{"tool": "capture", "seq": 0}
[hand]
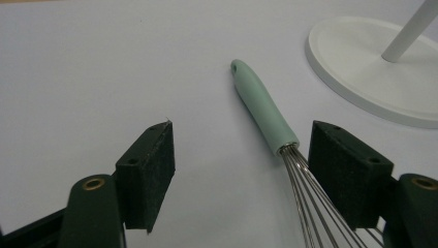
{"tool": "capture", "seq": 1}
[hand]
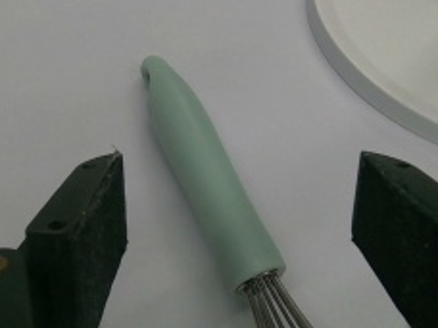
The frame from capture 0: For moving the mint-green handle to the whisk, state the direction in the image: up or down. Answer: Down
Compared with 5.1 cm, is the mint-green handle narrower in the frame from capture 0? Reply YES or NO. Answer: YES
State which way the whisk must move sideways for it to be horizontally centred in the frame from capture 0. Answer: Left
